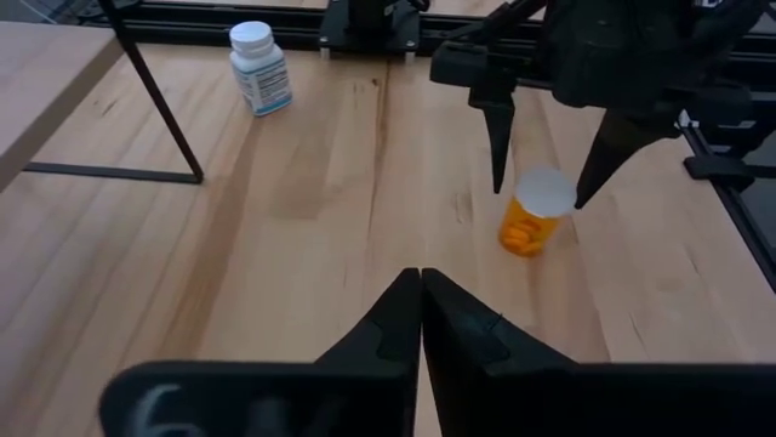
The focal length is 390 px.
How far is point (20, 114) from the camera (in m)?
0.202
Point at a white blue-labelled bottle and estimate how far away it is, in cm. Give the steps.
Pixel: (257, 56)
Edges: (236, 74), (284, 58)
Span in the image = sqrt((284 - 236)**2 + (74 - 58)**2) = 51 px
Actual span ~ 5.1 cm
Depth = focal length * actual span / span in the image = 390 * 5.1 / 51 = 39.0 cm
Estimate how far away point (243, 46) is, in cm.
37.2
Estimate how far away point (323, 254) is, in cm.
32.7
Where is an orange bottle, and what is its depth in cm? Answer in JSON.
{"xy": [542, 200], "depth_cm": 28.3}
